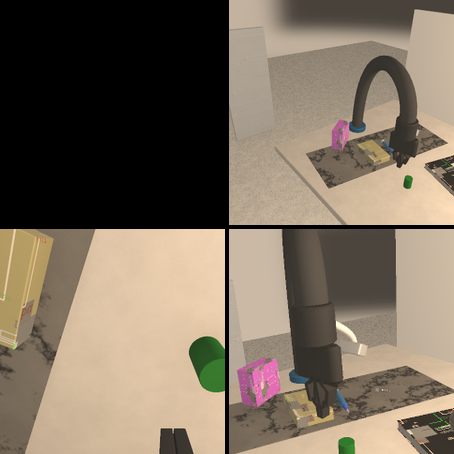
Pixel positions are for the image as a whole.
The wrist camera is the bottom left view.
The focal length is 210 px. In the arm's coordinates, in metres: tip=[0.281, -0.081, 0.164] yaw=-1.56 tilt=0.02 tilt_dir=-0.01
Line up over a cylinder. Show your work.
Cylinder: pixel (213, 364)
Where the gripper would land: (161, 363)
Gap right in the image ≈ 0.033 m
Gap up in the image ≈ 0.024 m
Image right, in the arm's axes = (cos(yaw), sin(yaw)) = (cos(-1.56), sin(-1.56)) = (0.011, -1.000)
Image up, in the arm's axes = (-sin(yaw), cos(yaw)) = (1.000, 0.011)
Move = gap right × image right + gap up × image up = 0.033 × (0.011, -1.000) + 0.024 × (1.000, 0.011) = (0.024, -0.033) m
Target = tip + move = (0.281, -0.081) + (0.024, -0.033) = (0.305, -0.114) m
Length of the move = √(0.024² + (-0.033)²) = 0.041 m
Already lined up (within 0.02 m)? 0.041 ≥ 0.02, so no
